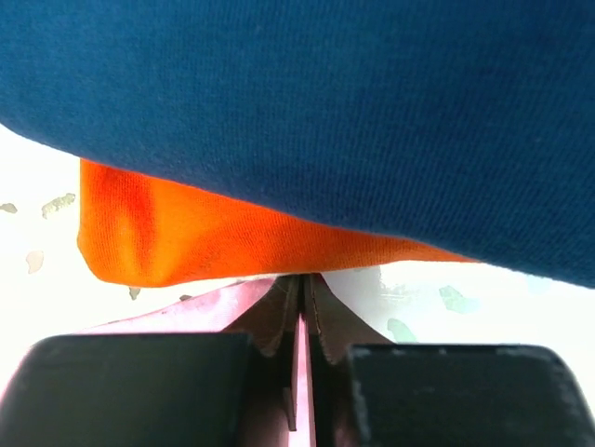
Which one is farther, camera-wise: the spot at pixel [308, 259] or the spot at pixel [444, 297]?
Of the pair the spot at pixel [308, 259] and the spot at pixel [444, 297], the one farther out is the spot at pixel [444, 297].

